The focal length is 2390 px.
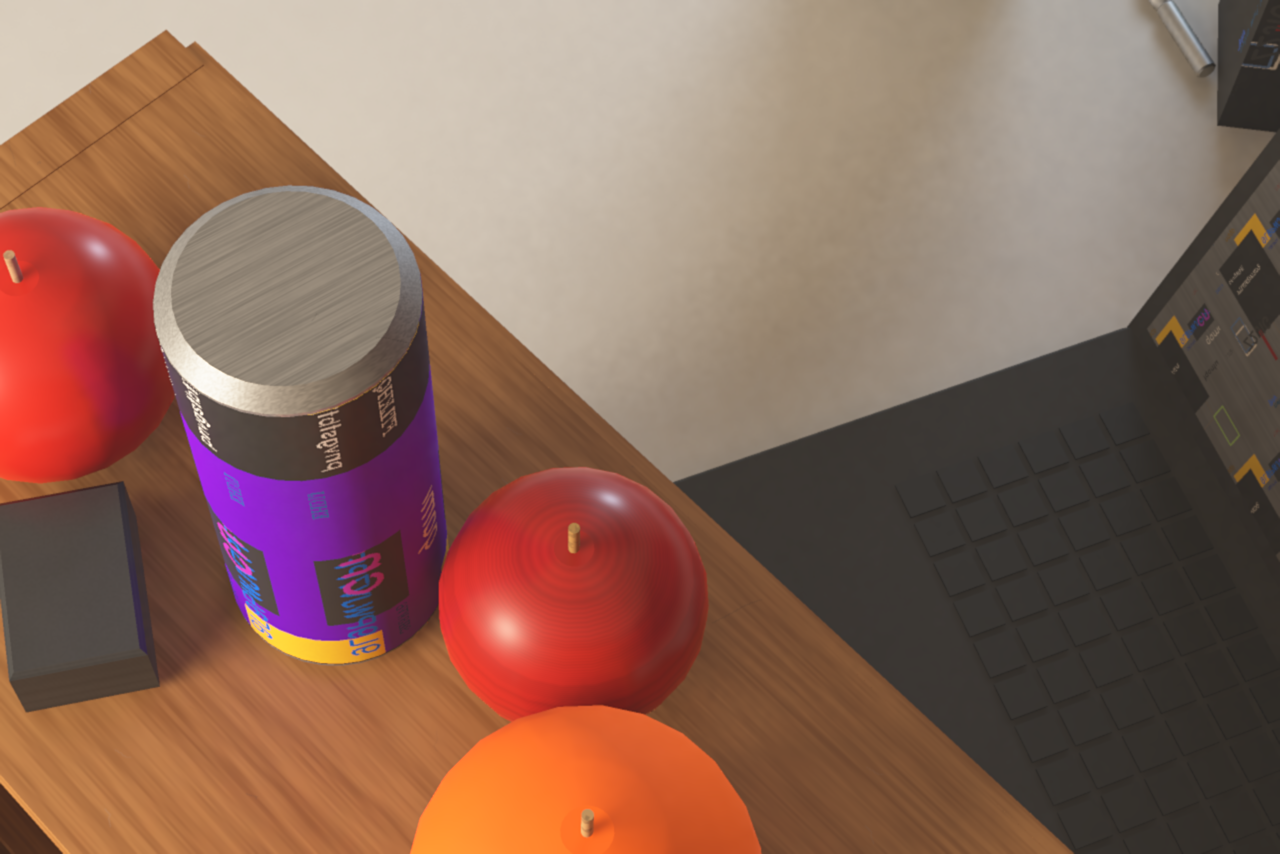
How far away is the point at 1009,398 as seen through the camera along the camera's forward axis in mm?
1015

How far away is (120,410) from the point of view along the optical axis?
56.3 centimetres

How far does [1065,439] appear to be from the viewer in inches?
39.59

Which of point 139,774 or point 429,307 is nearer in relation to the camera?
point 139,774

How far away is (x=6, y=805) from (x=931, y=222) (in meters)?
0.511

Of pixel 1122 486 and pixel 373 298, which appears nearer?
pixel 373 298

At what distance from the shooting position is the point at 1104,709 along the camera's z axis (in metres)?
0.950

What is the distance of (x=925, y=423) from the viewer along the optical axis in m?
1.008

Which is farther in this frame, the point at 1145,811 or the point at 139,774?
the point at 1145,811

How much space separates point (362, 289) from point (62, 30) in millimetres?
689

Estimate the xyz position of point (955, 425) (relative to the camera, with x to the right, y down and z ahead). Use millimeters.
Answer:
(133, -1, 1008)

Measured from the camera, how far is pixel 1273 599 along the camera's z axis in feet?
3.197

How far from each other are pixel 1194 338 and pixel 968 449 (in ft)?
0.342

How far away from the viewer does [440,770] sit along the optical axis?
1.855ft

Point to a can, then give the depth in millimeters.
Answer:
(310, 417), 464 millimeters

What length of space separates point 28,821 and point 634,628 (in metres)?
0.288

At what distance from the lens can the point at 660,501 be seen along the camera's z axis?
0.552 meters

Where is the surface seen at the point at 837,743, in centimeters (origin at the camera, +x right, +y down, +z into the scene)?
(4.7, 7.6, 57.1)
